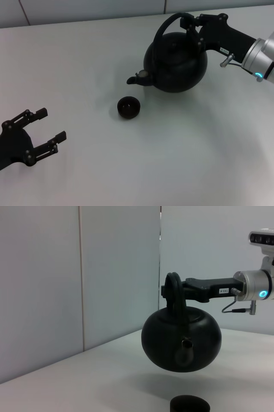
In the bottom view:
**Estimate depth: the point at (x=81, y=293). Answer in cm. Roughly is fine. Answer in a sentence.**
In camera coordinates, the point at (x=81, y=293) has a depth of 62 centimetres.

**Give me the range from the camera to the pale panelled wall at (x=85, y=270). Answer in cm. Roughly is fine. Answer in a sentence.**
The distance between the lens and the pale panelled wall at (x=85, y=270) is 62 centimetres.

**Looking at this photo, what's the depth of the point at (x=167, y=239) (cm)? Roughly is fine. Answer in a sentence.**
The point at (x=167, y=239) appears at a camera distance of 93 centimetres.

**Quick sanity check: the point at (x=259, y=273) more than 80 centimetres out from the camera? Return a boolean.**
False

